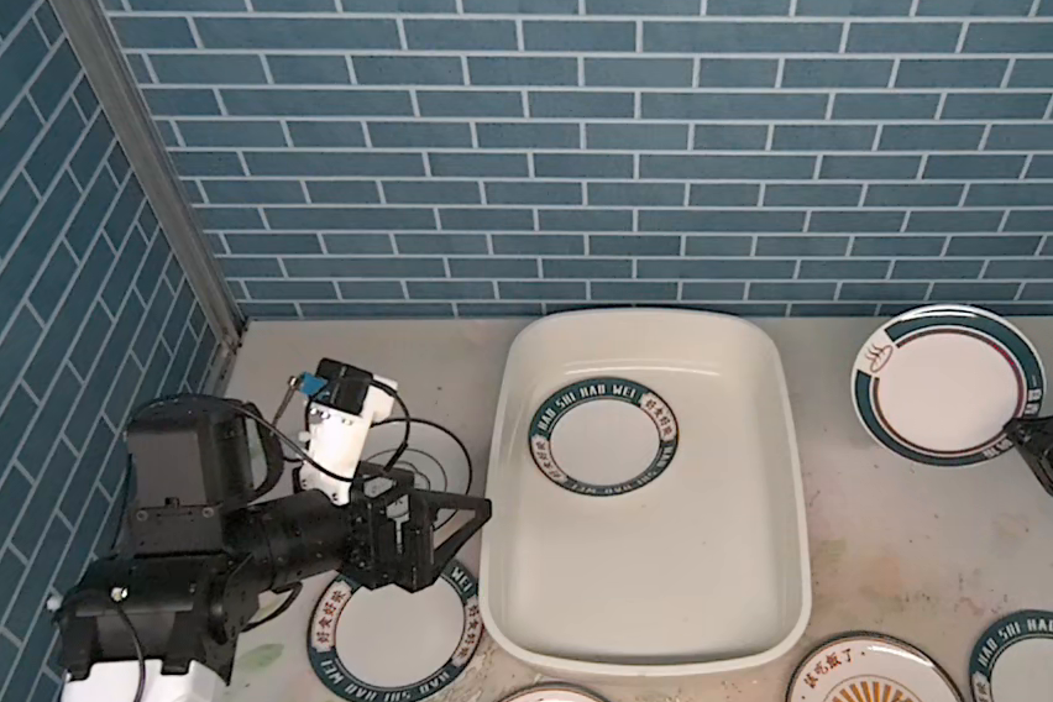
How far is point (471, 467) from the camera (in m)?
1.06
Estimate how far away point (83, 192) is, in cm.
95.1
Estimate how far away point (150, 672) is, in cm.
45.2
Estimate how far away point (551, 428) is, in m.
1.11
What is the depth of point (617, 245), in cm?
117.8
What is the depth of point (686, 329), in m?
1.11
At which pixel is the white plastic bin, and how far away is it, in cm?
(703, 571), 99.4 cm
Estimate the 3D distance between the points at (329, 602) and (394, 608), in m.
0.07
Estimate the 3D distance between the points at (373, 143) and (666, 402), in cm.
46.1
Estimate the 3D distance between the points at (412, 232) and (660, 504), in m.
0.47
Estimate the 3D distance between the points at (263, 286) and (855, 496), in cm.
82.4
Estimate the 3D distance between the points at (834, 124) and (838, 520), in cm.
45.4
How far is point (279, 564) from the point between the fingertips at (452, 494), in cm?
15.2
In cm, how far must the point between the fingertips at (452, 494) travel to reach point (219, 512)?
20.0
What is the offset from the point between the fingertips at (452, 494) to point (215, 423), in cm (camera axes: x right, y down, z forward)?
-10.8, -5.8, -16.2
